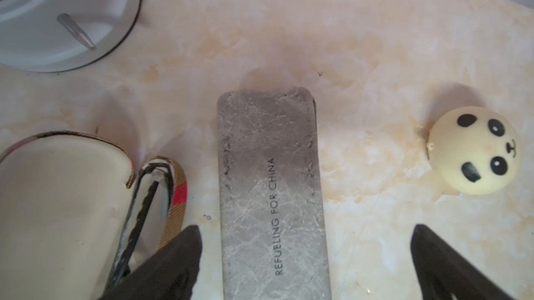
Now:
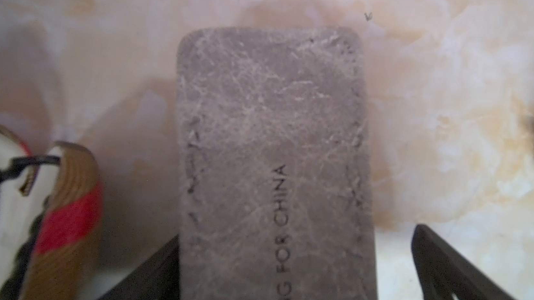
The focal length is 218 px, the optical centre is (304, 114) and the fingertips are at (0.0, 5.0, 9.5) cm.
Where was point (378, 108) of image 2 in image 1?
[328, 127]
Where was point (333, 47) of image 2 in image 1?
[296, 98]
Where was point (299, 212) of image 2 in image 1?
[282, 182]
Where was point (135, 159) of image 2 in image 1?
[184, 163]
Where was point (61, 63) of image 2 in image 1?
[138, 110]
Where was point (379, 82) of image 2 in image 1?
[328, 112]
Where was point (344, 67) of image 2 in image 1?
[302, 107]
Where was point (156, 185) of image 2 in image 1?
[195, 179]
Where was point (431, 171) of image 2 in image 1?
[362, 164]
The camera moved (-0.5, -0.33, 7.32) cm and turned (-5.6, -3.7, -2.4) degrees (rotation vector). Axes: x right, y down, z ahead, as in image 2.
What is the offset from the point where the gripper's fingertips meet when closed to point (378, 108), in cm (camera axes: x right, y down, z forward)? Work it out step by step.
Same point in image 1: (328, 127)
Lens distortion: small
Corrected for the turn = (328, 127) rotated by (5.6, 3.7, 2.4) degrees = (342, 107)
Disparity in x = 342 - 378 = -36 px
Pixels from centre = 342 - 304 = 38 px
Depth = (focal length * move right - pixels from centre * move ahead) / disparity = (218 * (-0.5) - 38 * 7.32) / (-36) = (-109 - 278.16) / (-36) = -387.16 / (-36) = 10.8 cm
Right of the camera = (x - centre x) * depth / focal length = (378 - 304) * 10.8 / 218 = 3.7 cm
Down from the camera = (y - centre y) * depth / focal length = (108 - 114) * 10.8 / 218 = -0.3 cm
From the fingertips = (right, down, depth) - fingertips = (3.7, -0.3, 10.8) - (0.0, 5.0, 9.5) = (3.7, -5.3, 1.3) cm
Would the fingertips close on that exact spot? no
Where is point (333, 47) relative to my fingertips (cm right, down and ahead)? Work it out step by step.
Same point in image 1: (296, 98)
Lens distortion: small
Corrected for the turn = (296, 98) rotated by (5.6, 3.7, 2.4) degrees = (311, 76)
Disparity in y = 76 - 47 = 29 px
Pixels from centre = 76 - 114 = -38 px
Depth = (focal length * move down - pixels from centre * move ahead) / disparity = (218 * (-0.33) - (-38) * 7.32) / 29 = (-71.94 - (-278.16)) / 29 = 206.22 / 29 = 7.1 cm
Right of the camera ≈ 1.0 cm
Down from the camera ≈ -2.0 cm
From the fingertips = (right, down, depth) - fingertips = (1.0, -2.0, 7.1) - (0.0, 5.0, 9.5) = (1.0, -7.0, -2.4) cm
Would the fingertips close on that exact spot? no
